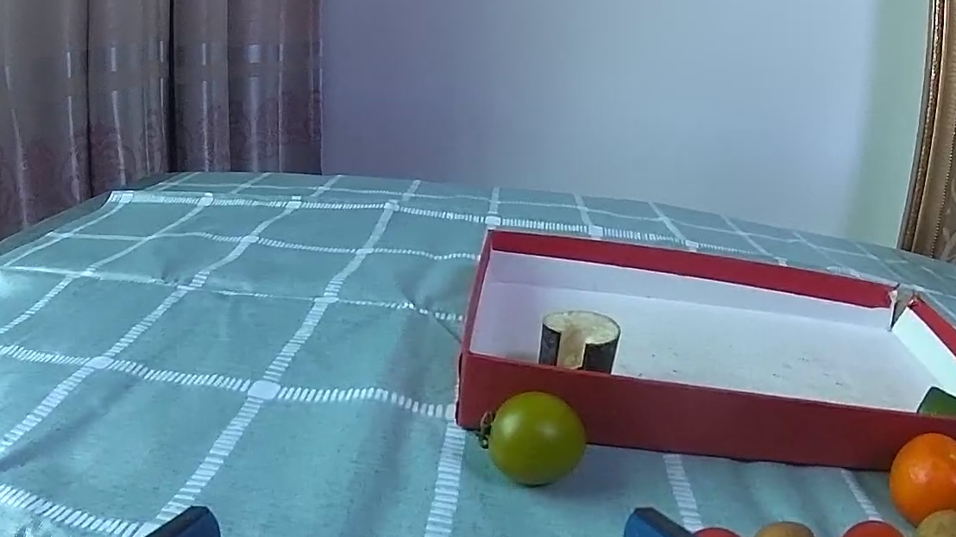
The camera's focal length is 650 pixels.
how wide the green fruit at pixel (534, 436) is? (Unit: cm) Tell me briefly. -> Something like 3.4 centimetres.
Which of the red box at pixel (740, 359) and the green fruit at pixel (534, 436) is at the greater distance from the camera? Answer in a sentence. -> The red box is further.
